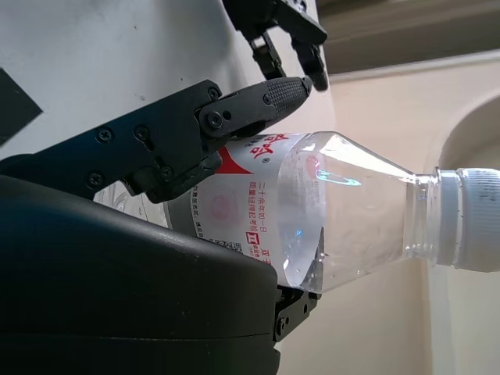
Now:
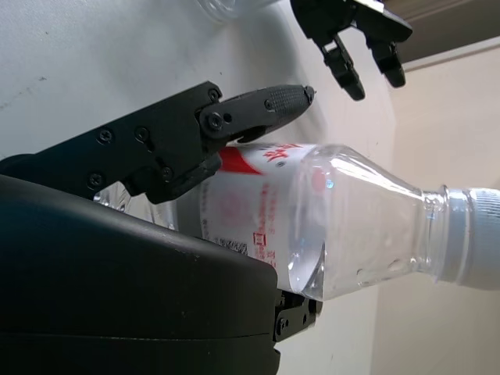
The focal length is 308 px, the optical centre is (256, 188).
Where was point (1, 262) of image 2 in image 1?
on the gripper
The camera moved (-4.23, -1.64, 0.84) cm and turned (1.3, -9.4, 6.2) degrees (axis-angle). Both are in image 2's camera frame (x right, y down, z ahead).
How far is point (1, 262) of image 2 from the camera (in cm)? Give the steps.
In image 1: it moves with the camera, so can't triangulate
Depth ≈ 4.7 cm
